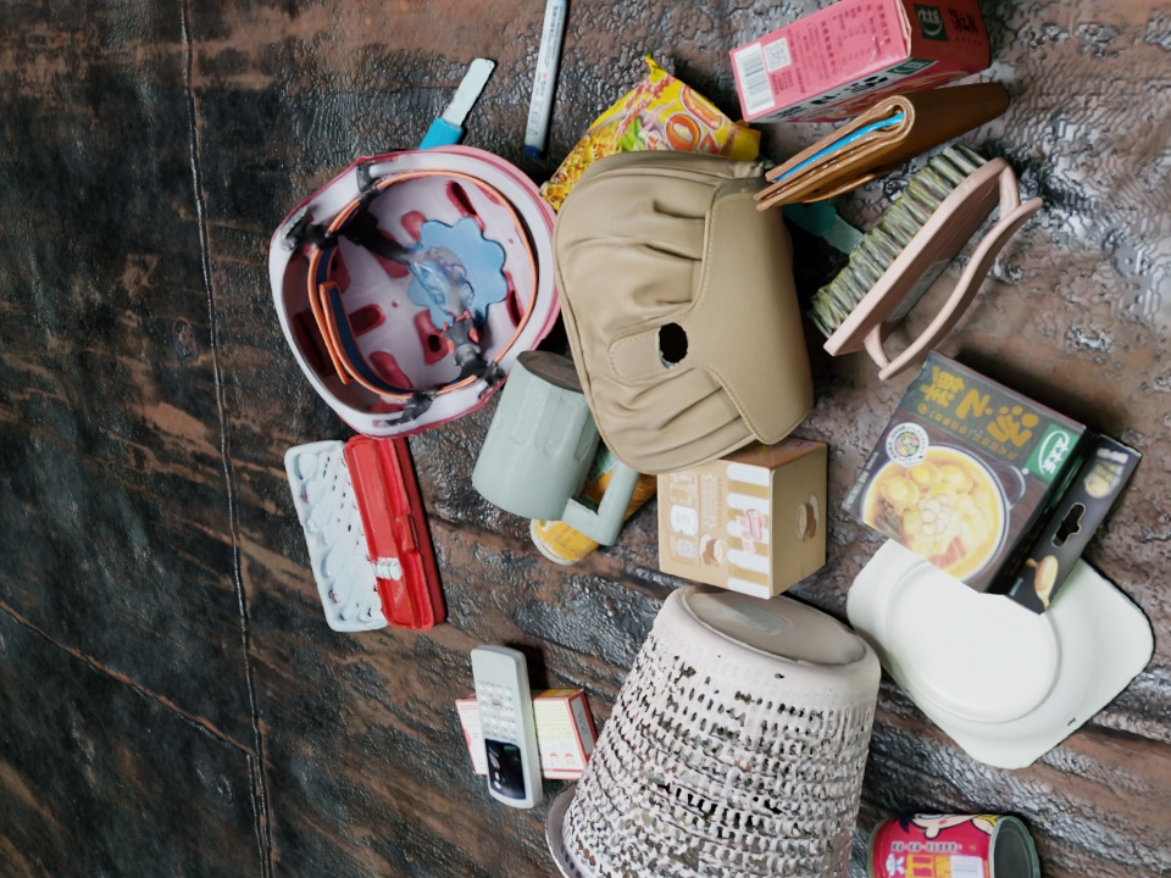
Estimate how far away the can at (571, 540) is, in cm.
88.6
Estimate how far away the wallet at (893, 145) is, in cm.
64.1
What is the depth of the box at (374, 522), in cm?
112.1
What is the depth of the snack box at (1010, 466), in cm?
66.9
